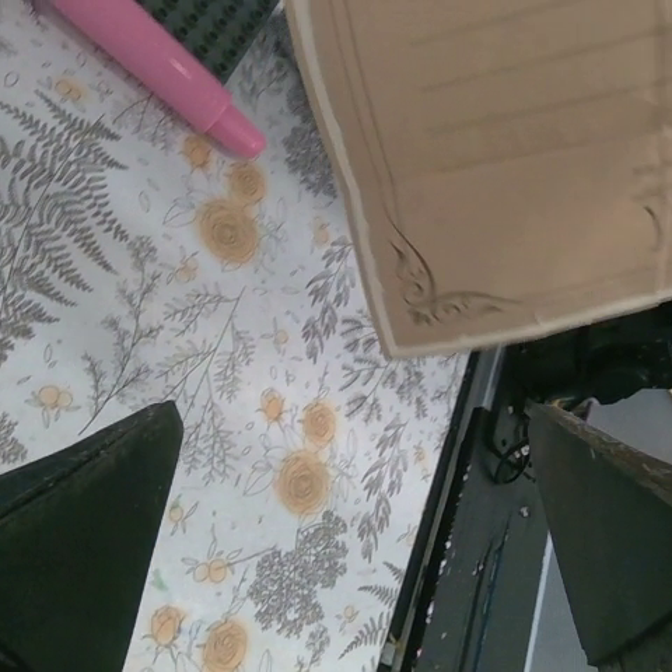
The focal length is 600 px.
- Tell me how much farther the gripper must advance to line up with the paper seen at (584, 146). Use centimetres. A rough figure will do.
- 6 centimetres
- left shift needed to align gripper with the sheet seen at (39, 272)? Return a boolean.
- True
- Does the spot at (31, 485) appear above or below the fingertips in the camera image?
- Below
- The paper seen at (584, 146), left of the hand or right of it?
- Right
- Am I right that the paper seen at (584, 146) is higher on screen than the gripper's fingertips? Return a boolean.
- True
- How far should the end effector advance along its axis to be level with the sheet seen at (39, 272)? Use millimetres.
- 149 millimetres
